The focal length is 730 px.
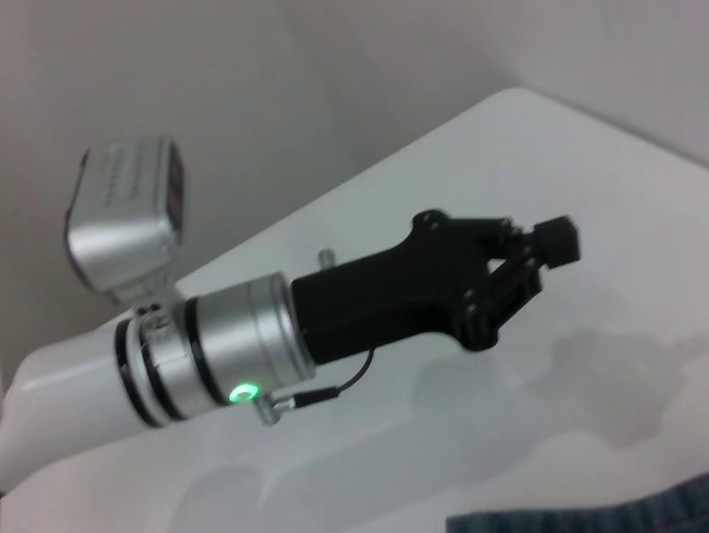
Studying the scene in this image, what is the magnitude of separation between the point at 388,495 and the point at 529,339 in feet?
0.441

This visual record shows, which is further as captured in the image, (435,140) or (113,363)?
(435,140)

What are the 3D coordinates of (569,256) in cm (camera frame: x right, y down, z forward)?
(11.3, -0.5, 38.3)

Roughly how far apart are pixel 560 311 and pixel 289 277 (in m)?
0.243

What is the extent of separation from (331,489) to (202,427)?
0.131m

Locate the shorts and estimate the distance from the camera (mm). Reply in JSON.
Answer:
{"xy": [600, 525], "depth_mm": 366}

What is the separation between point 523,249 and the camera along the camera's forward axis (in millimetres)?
376

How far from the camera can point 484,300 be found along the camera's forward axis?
0.353 meters

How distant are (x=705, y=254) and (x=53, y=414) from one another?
15.48 inches

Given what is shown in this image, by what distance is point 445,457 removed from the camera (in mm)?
431

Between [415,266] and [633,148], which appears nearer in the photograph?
[415,266]

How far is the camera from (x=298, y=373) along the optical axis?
37.1 cm

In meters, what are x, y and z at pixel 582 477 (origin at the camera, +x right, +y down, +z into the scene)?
(0.121, 0.112, 0.389)

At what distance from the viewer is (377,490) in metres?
0.433

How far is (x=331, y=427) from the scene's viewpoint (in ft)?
1.584

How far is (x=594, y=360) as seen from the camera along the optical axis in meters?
0.440

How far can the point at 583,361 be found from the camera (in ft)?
1.452

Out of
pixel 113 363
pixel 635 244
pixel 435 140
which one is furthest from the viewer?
pixel 435 140
